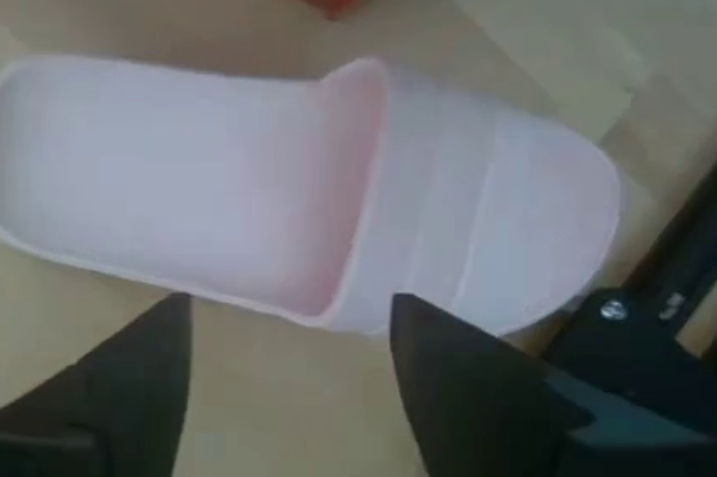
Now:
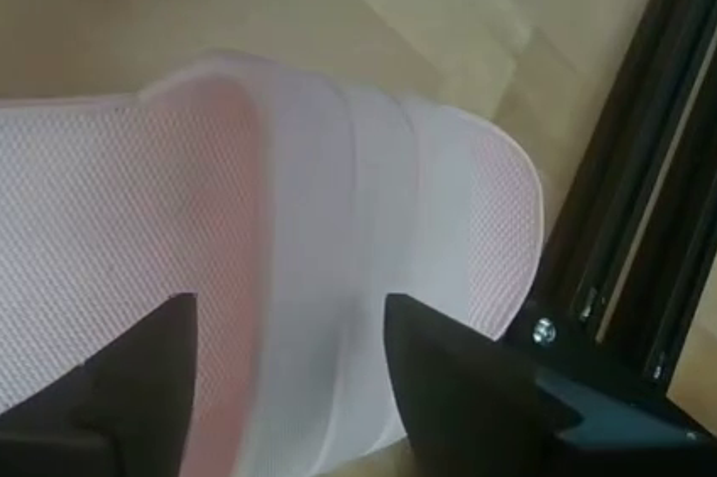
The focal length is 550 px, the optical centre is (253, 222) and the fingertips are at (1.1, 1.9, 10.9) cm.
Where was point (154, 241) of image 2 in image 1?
[309, 172]
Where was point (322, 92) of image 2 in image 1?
[432, 85]
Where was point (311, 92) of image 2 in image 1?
[427, 89]
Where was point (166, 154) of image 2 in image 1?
[333, 120]
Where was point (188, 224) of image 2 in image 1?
[330, 165]
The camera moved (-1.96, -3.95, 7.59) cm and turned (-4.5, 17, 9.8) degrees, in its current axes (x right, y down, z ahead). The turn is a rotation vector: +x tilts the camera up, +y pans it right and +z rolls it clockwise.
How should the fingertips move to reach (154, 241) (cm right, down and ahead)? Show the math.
Same point in image 1: (309, 172)
Lens distortion: small
With the camera's turn undone = (309, 172) rotated by (4.5, -17, -9.8) degrees = (131, 132)
Parallax in y = 132 - 241 = -109 px
Pixels from centre = 132 - 222 = -90 px
Depth = (focal length * move down - pixels from centre * move ahead) / parallax = (550 * (-3.95) - (-90) * 7.59) / (-109) = (-2172.5 - (-683.1)) / (-109) = -1489.4 / (-109) = 13.7 cm
Right of the camera = (x - centre x) * depth / focal length = (154 - 253) * 13.7 / 550 = -2.5 cm
Down from the camera = (y - centre y) * depth / focal length = (241 - 222) * 13.7 / 550 = 0.5 cm
Offset = (right, down, depth) - fingertips = (-2.5, 0.5, 13.7) - (1.1, 1.9, 10.9) = (-3.6, -1.4, 2.8) cm
Between the fingers? no
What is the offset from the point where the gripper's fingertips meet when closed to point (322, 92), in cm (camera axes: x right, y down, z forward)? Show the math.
Same point in image 1: (432, 85)
Lens distortion: small
With the camera's turn undone = (432, 85) rotated by (4.5, -17, -9.8) degrees = (237, 31)
Parallax in x = 237 - 322 = -85 px
Pixels from centre = 237 - 253 = -16 px
Depth = (focal length * move right - pixels from centre * move ahead) / parallax = (550 * (-1.96) - (-16) * 7.59) / (-85) = (-1078 - (-121.44)) / (-85) = -956.56 / (-85) = 11.3 cm
Right of the camera = (x - centre x) * depth / focal length = (322 - 253) * 11.3 / 550 = 1.4 cm
Down from the camera = (y - centre y) * depth / focal length = (92 - 222) * 11.3 / 550 = -2.7 cm
Offset = (right, down, depth) - fingertips = (1.4, -2.7, 11.3) - (1.1, 1.9, 10.9) = (0.3, -4.6, 0.4) cm
Between the fingers? no
